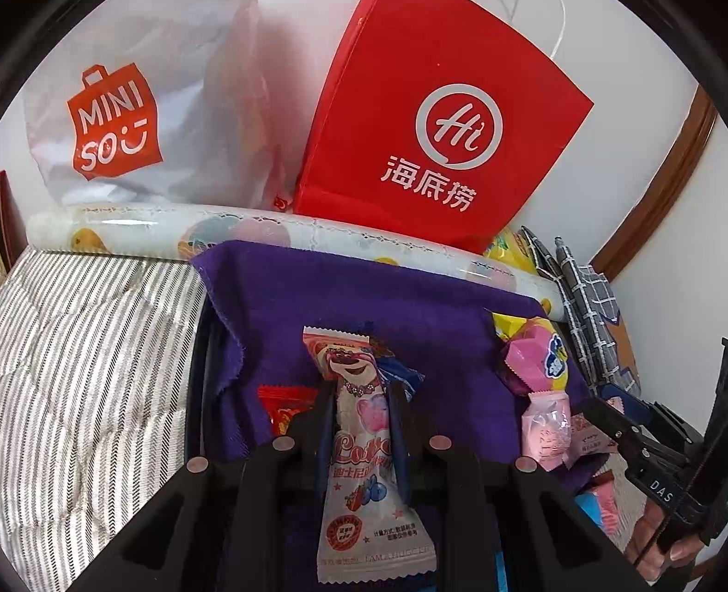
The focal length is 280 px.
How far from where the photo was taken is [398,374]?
0.560 feet

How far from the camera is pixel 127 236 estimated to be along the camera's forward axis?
0.492 ft

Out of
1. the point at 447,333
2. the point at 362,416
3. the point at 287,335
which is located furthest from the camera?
the point at 447,333

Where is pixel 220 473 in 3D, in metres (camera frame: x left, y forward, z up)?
(0.040, 0.060, -0.049)

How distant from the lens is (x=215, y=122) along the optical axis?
15.1 centimetres

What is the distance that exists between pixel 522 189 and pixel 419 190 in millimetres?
116

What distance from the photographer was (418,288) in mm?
232

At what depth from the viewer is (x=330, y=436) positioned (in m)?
0.09

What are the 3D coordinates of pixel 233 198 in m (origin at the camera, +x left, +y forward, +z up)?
(0.107, 0.208, 0.082)

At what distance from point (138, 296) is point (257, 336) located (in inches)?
3.87

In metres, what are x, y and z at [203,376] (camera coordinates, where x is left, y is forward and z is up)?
(0.076, 0.114, -0.037)

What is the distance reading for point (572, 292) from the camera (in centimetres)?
32.6

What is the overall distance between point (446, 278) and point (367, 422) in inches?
6.77

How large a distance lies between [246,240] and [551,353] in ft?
0.77

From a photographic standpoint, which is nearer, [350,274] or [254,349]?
[254,349]

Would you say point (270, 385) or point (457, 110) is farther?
point (457, 110)

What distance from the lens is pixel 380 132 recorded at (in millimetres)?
207

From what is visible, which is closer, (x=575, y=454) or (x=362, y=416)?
(x=362, y=416)

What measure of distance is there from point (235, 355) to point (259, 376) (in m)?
0.02

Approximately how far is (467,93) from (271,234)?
7.74 inches

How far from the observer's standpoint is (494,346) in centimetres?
24.6

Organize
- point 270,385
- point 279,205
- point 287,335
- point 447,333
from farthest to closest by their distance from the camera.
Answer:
1. point 279,205
2. point 447,333
3. point 287,335
4. point 270,385

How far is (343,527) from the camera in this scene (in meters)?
0.07
